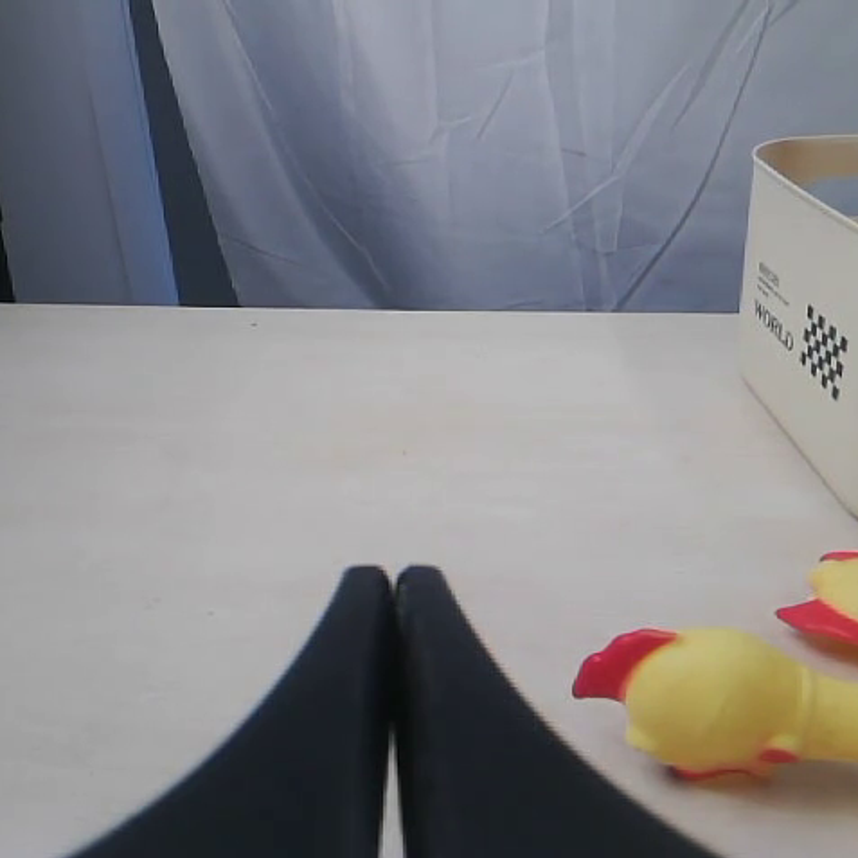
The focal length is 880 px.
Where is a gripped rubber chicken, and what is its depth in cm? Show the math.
Location: (718, 702)
Edge pixels: (767, 643), (769, 774)
Apparent size = √((769 - 767)² + (774 - 643)²) = 131 px
Actual size ≈ 4.5 cm
Distance = focal length · actual size / apparent size = 880 · 4.5 / 131 = 30.2 cm
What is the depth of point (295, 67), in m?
0.827
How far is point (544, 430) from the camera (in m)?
0.535
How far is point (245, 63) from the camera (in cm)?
84.9
